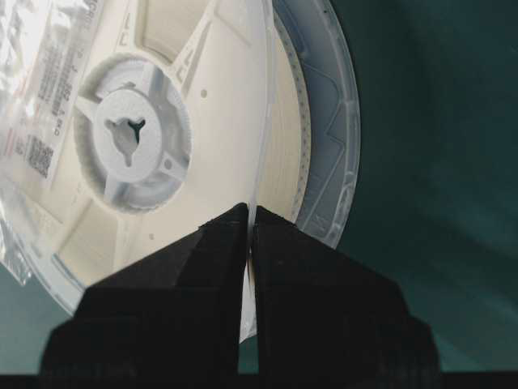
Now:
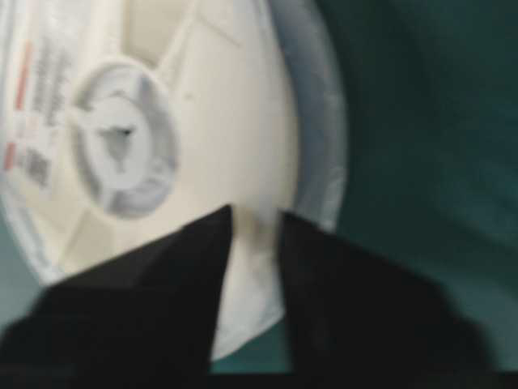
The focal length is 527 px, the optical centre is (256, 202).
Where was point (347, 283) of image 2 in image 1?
on the gripper
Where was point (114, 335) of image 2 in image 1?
on the gripper
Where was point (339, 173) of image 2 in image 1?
moved
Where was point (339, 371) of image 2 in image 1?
on the gripper
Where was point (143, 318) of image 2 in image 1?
on the gripper
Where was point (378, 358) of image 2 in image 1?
on the gripper
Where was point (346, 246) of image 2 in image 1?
on the gripper
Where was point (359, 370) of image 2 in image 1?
on the gripper
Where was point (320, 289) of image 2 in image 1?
on the gripper
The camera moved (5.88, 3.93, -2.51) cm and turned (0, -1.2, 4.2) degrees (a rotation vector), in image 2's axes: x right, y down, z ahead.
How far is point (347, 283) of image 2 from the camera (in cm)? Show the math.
Match in image 1: it moves with the camera, so can't triangulate
Depth by eye: about 9.0 cm
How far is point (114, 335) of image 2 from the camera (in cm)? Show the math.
Match in image 1: it moves with the camera, so can't triangulate
Depth by eye: about 8.0 cm
